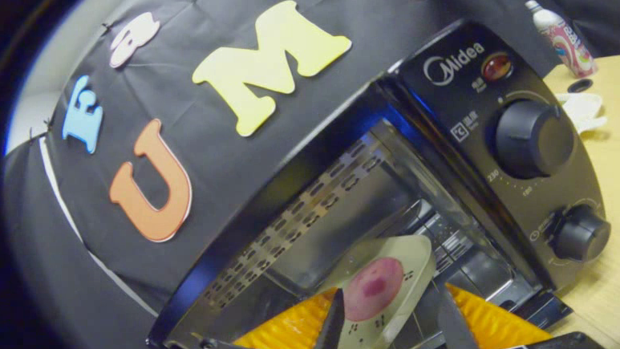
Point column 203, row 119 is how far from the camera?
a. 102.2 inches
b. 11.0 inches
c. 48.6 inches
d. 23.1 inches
d. 23.1 inches
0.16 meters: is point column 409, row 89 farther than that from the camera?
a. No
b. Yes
a. No
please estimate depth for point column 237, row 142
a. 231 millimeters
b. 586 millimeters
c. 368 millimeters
b. 586 millimeters
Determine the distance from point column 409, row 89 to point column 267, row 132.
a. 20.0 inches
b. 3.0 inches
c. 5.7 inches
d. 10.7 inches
a. 20.0 inches
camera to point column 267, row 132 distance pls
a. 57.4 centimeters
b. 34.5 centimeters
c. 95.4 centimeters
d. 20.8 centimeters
a. 57.4 centimeters
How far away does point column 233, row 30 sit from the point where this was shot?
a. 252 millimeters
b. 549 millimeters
b. 549 millimeters
